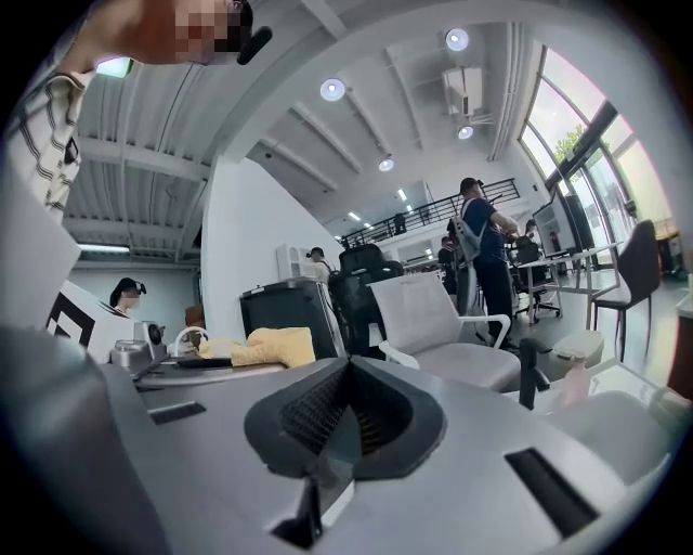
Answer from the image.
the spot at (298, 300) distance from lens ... 3.6 ft
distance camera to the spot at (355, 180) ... 19.5 ft
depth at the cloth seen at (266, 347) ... 0.4 ft
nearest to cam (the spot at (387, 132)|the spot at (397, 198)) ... the spot at (387, 132)
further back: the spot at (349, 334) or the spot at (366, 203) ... the spot at (366, 203)
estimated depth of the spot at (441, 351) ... 2.5 ft
